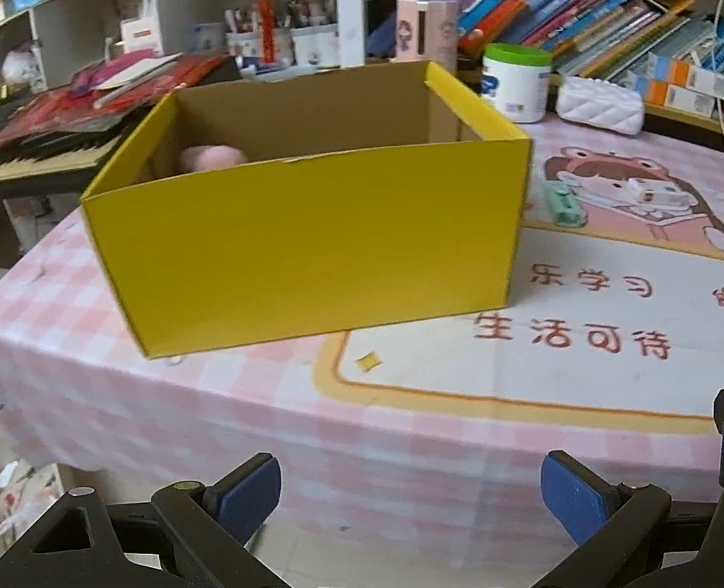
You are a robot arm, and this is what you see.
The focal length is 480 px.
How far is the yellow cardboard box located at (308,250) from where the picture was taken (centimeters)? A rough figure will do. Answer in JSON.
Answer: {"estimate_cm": 26}
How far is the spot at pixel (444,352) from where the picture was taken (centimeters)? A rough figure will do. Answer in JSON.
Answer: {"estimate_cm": 29}
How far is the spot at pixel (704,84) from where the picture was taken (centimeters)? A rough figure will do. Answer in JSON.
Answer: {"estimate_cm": 57}
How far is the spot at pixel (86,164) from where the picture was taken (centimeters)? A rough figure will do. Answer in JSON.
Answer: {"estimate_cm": 58}
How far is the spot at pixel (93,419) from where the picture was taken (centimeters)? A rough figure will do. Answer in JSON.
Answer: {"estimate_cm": 35}
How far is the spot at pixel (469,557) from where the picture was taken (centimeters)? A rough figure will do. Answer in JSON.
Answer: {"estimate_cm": 31}
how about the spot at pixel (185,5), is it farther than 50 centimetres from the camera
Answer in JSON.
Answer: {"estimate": true}
